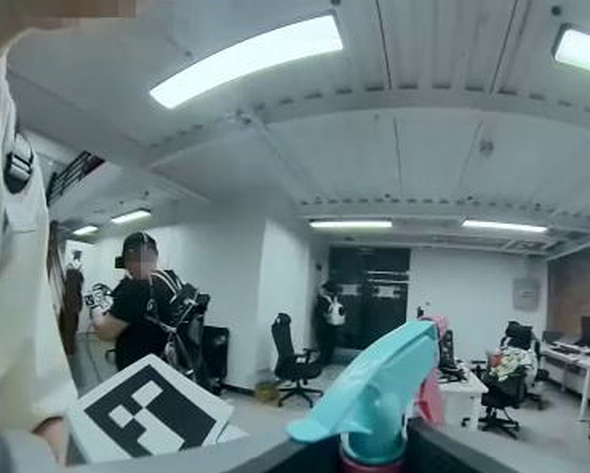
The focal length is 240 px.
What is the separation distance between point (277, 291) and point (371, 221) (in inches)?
66.48

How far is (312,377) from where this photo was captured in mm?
2712

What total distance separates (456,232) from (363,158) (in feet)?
7.417

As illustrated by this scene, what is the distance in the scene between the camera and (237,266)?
3395 millimetres

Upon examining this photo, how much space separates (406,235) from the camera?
4350 mm

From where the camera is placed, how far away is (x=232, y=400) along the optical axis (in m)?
2.711

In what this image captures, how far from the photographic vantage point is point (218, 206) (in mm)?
3771

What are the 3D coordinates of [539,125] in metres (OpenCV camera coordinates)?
(1.850, -1.102, 1.342)

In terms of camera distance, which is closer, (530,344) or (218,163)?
(530,344)

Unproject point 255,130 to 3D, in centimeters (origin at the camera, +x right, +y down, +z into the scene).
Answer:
(-34.5, -86.0, 205.8)

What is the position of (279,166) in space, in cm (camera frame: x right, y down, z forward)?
(-20.1, -81.3, 299.2)

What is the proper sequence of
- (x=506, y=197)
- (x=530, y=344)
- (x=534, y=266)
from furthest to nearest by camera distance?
(x=534, y=266)
(x=506, y=197)
(x=530, y=344)

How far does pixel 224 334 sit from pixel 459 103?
3535 millimetres

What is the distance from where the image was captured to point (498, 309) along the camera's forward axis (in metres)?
3.373

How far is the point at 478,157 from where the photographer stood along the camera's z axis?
2026 millimetres

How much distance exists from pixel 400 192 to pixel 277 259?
6.443 ft

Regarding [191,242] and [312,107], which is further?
[191,242]

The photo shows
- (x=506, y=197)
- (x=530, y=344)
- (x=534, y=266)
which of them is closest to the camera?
(x=530, y=344)

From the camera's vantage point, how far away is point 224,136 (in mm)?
2161

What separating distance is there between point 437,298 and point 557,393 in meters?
2.796

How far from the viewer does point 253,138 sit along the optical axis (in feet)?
8.145

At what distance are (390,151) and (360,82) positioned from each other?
0.899m

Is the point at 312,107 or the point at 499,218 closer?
the point at 312,107
